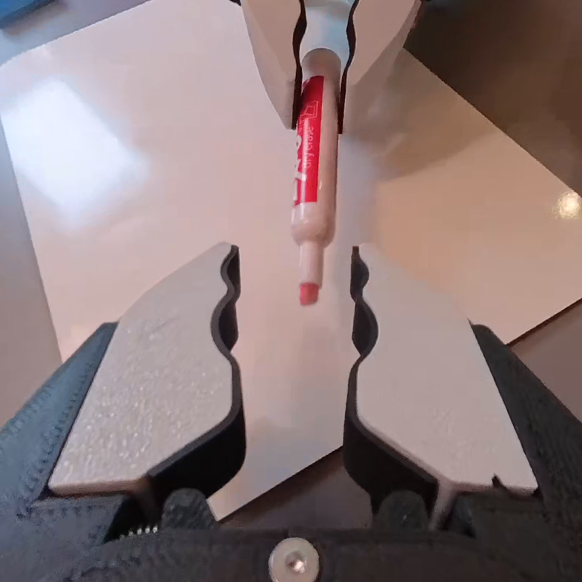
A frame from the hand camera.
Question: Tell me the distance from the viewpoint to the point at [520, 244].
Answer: Approximately 7 inches.

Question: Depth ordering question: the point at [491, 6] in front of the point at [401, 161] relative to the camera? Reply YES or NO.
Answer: NO.

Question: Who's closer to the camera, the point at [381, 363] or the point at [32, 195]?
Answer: The point at [381, 363].

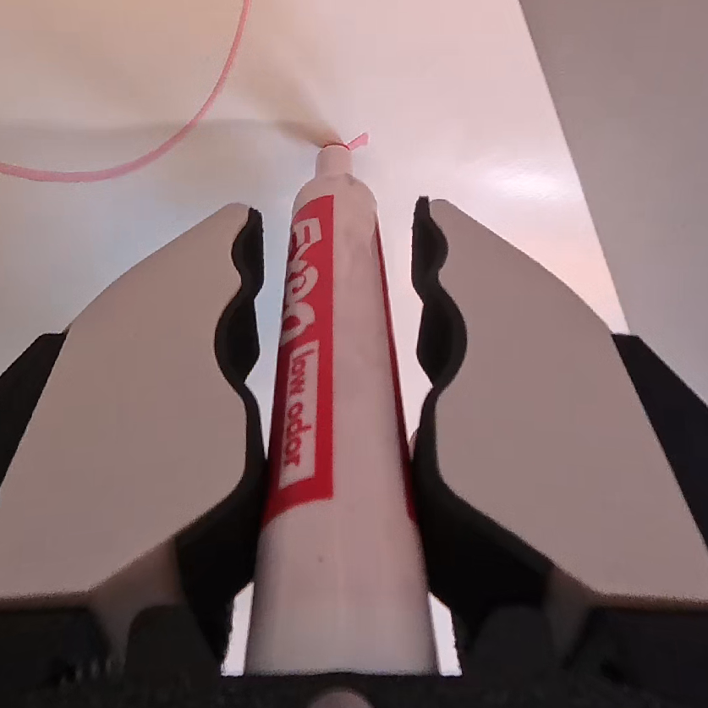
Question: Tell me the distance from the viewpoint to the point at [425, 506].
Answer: Approximately 3 inches.

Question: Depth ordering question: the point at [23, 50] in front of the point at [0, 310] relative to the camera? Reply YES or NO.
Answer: YES.

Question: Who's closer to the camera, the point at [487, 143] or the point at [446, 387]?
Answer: The point at [446, 387].

